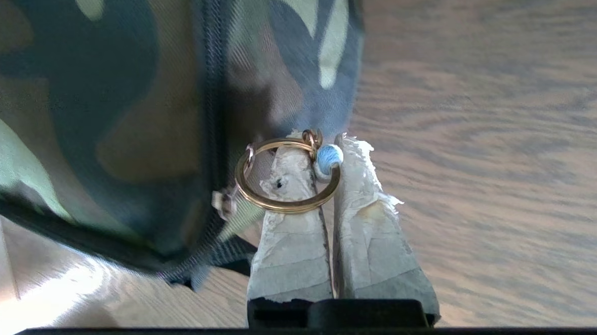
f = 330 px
- which one closer to camera, the spot at (x=47, y=149) or the spot at (x=479, y=76)? Reply in plain English.
- Of the spot at (x=47, y=149) and the spot at (x=479, y=76), nearest the camera position is the spot at (x=47, y=149).
- which one closer to camera, the spot at (x=125, y=209) or the spot at (x=586, y=295)? Reply in plain English.
- Of the spot at (x=125, y=209) and the spot at (x=586, y=295), nearest the camera position is the spot at (x=125, y=209).
- which one closer to camera, the spot at (x=79, y=85) or the spot at (x=23, y=308)? Reply in plain English.
- Of the spot at (x=79, y=85) and the spot at (x=23, y=308), nearest the camera position is the spot at (x=79, y=85).
- What is the depth value of the spot at (x=390, y=83)? I need it in centimeters. Reply in plain English.
- The z-distance from the camera to the spot at (x=390, y=83) is 23.6 centimetres.
